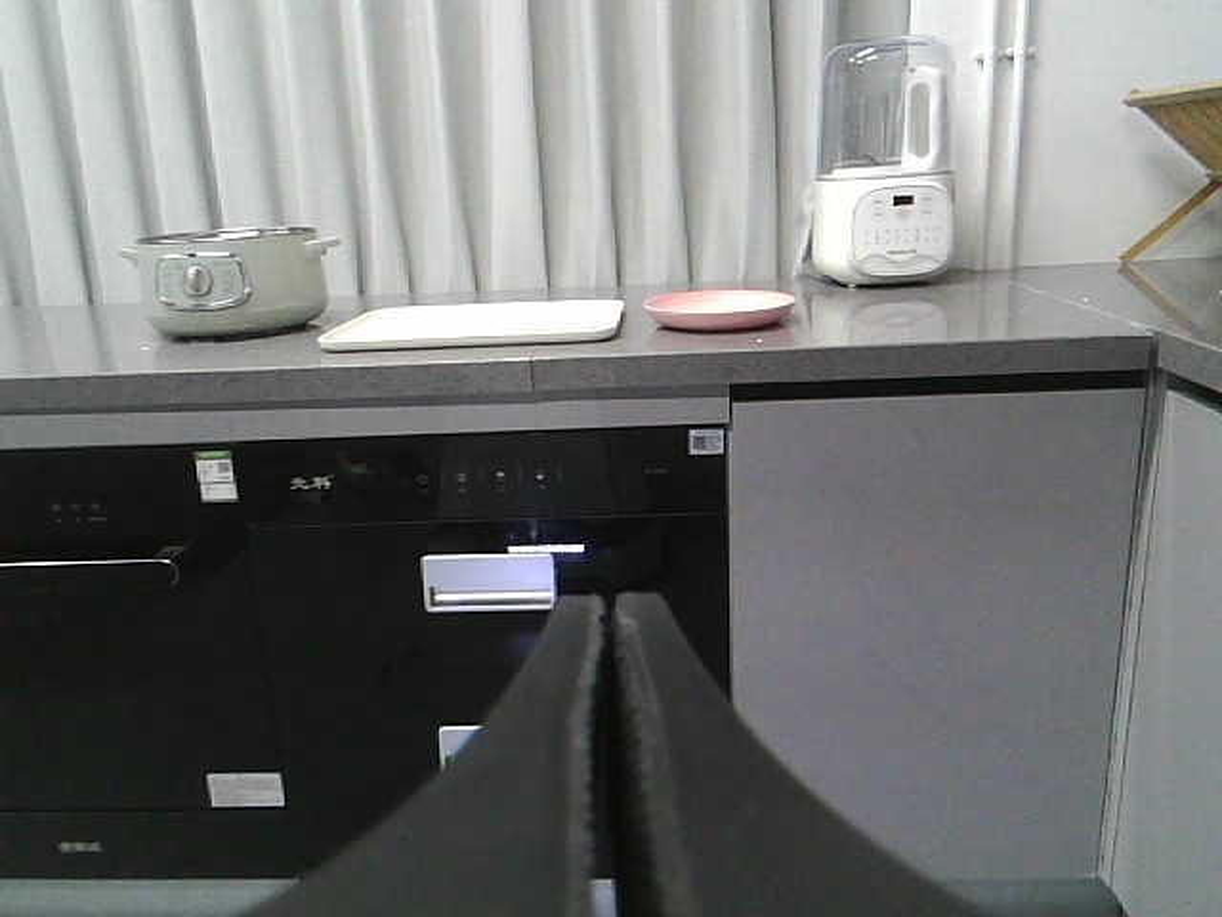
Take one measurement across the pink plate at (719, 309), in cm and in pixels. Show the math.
Real span ≈ 17.2 cm
Edge pixels: (650, 312), (789, 307)
Span in the image = √((789 − 650)² + (312 − 307)²) = 139 px
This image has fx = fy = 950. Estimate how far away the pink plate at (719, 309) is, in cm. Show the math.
Distance from the camera = focal length × real span / span in the image = 950 × 17.2 / 139 = 117.6 cm
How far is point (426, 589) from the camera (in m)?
1.174
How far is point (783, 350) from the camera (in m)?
1.059
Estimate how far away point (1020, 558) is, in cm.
111.7
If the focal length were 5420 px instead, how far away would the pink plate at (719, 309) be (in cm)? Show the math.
Distance from the camera = focal length × real span / span in the image = 5420 × 17.2 / 139 = 670.7 cm
